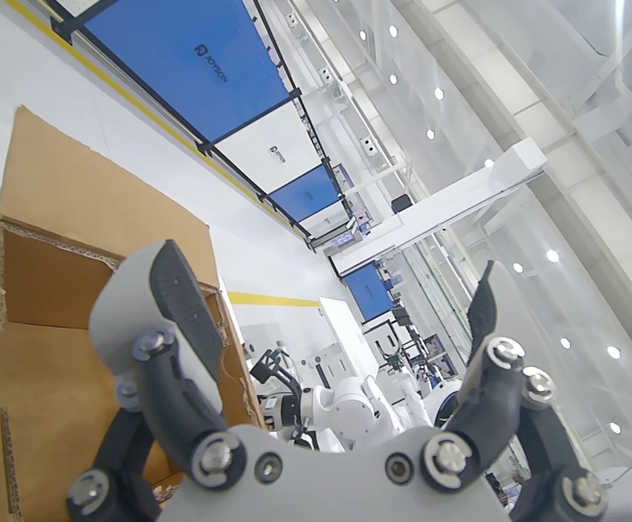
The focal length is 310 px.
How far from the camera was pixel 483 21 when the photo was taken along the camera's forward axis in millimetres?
4918

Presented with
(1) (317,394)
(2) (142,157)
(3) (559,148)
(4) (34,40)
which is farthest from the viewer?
(3) (559,148)

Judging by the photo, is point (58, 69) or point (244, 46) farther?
point (244, 46)

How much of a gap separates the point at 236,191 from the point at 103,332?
3.464m

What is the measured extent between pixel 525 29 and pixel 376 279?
496.0cm

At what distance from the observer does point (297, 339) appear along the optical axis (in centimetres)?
307.2

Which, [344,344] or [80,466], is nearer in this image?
[80,466]

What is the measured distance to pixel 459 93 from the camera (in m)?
5.545

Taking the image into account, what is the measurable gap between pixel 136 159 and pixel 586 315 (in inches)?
282.27

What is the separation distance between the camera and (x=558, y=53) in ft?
13.627

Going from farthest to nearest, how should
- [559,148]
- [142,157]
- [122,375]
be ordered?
[559,148], [142,157], [122,375]

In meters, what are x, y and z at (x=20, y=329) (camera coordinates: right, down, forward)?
(-0.341, 0.079, 0.360)

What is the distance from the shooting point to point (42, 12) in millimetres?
1614

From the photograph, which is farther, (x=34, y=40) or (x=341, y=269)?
(x=341, y=269)

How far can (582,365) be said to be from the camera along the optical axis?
19.011 feet

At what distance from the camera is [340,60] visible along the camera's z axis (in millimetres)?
7393

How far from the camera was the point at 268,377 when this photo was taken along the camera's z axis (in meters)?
0.576

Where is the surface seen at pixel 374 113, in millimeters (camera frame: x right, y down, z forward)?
(1459, -3653, 7482)

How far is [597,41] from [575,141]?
145.4 cm

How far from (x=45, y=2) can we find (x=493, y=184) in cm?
599.6

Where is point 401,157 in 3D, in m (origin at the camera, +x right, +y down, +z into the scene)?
(2.072, -2.505, 7.324)

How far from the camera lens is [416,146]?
7104mm

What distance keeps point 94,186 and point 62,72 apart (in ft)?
6.197
